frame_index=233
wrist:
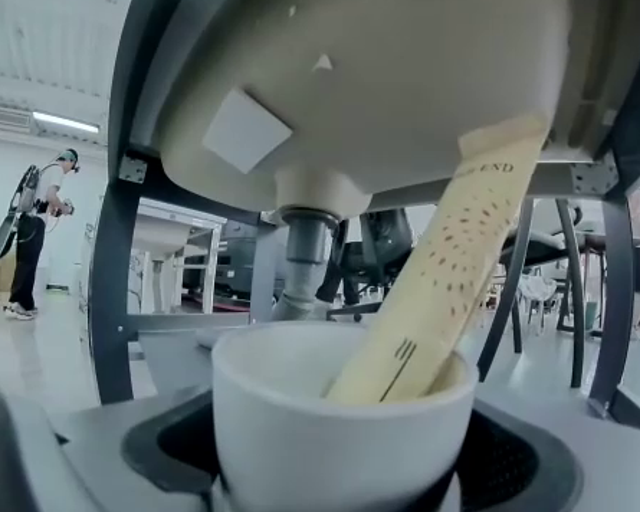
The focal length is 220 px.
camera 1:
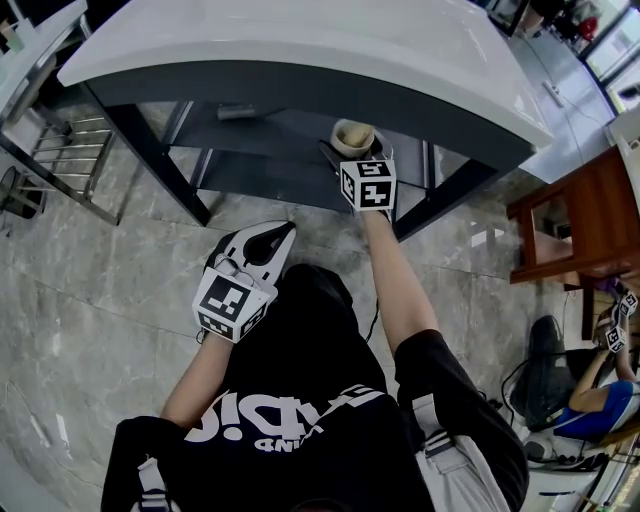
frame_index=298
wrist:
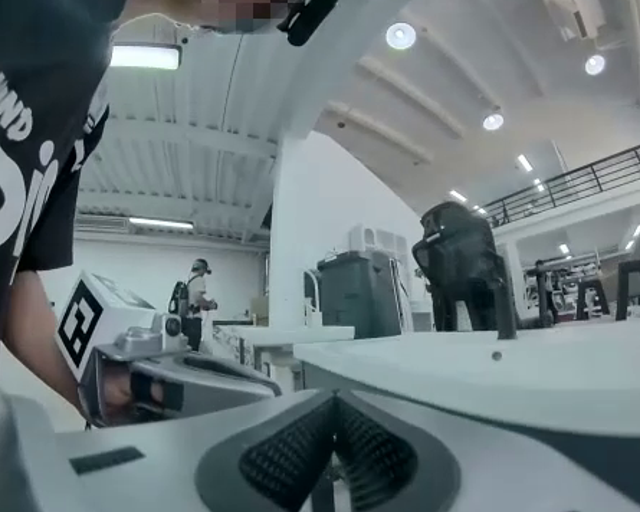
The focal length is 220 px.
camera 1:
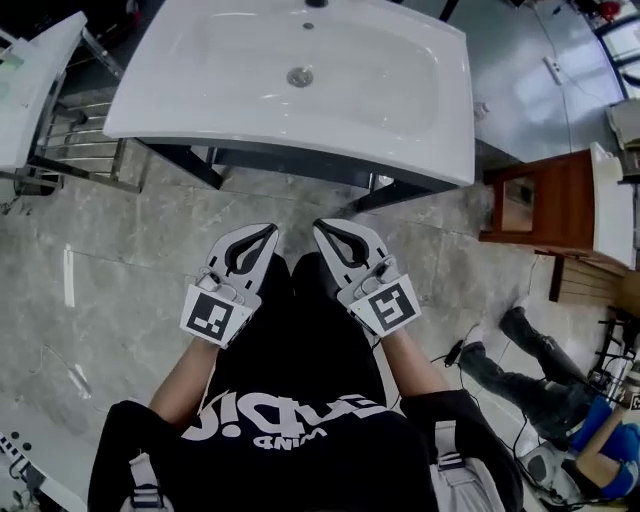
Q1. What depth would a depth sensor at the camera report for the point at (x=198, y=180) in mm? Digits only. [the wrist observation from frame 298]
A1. 3152

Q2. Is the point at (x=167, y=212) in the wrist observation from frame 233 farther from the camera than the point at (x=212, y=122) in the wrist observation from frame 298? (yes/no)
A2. No

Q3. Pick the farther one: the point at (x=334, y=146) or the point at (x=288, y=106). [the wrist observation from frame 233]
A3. point at (x=334, y=146)

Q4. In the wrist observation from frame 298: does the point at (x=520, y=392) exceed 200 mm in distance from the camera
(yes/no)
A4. No

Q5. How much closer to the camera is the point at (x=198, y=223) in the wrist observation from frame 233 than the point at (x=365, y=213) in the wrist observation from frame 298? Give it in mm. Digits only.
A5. 2561

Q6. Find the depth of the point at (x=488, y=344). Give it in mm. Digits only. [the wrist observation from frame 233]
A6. 436

